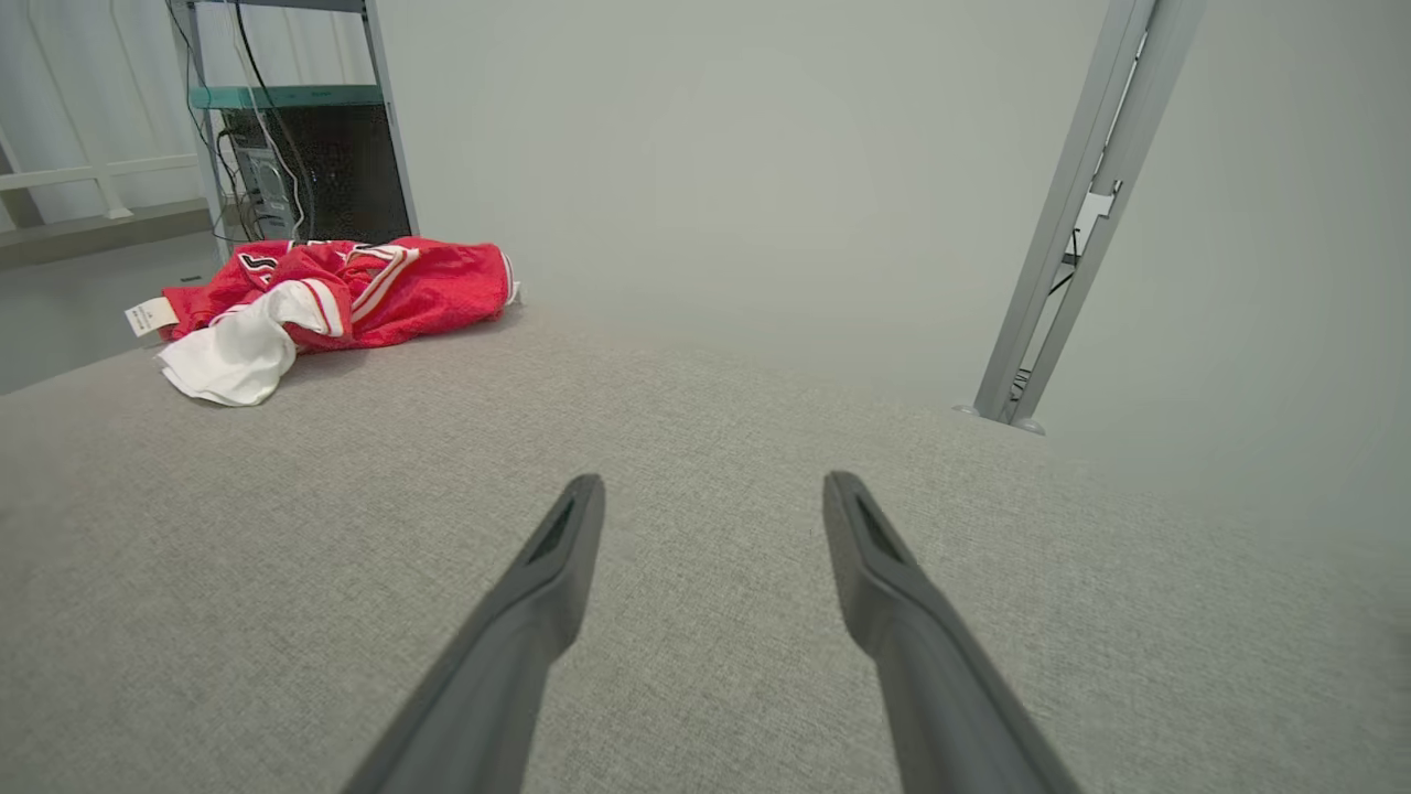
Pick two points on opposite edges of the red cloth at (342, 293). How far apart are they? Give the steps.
Physical size ≈ 27.7 cm
Opposite edges: (168, 299), (511, 289)
Size in pixels = √((511 − 168)² + (299 − 289)²) = 343 px
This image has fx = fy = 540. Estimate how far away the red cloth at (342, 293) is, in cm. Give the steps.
Distance from the camera = focal length × physical size ÷ size in pixels = 540 × 27.7 ÷ 343 = 43.6 cm
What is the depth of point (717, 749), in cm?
16.6
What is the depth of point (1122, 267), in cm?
53.3
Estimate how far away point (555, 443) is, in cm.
29.7
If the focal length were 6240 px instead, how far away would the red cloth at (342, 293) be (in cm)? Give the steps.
Distance from the camera = focal length × physical size ÷ size in pixels = 6240 × 27.7 ÷ 343 = 503.9 cm
